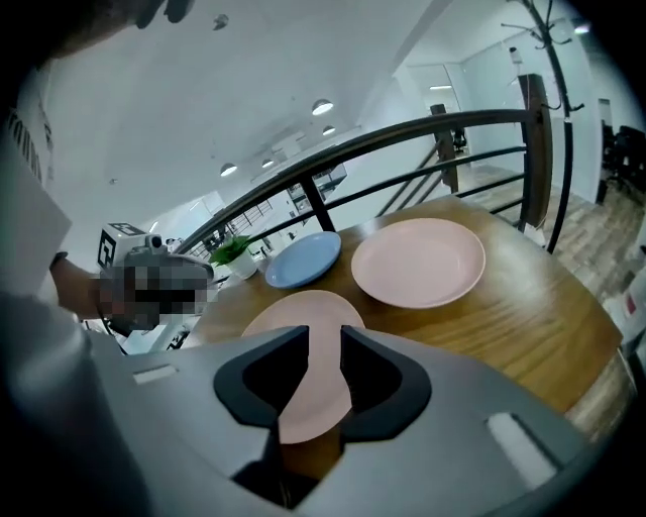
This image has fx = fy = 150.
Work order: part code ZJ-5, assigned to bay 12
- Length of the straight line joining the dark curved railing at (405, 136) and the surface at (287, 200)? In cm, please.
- In the real scene, the dark curved railing at (405, 136) and the surface at (287, 200) are separated by 762.5 cm, point to point.
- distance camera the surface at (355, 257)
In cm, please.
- The distance from the camera to the surface at (355, 257) is 33.0 cm.
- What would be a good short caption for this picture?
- Gripper over plates on a wooden table
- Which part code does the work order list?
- ZJ-5
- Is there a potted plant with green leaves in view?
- Yes, there is.
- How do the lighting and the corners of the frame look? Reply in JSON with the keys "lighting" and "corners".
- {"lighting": "bright indoor light", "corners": "dark"}
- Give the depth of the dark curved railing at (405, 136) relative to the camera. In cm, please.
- From the viewpoint of this photo, the dark curved railing at (405, 136) is 50.5 cm away.
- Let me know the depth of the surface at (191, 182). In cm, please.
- The distance from the camera to the surface at (191, 182) comes out to 355.1 cm.
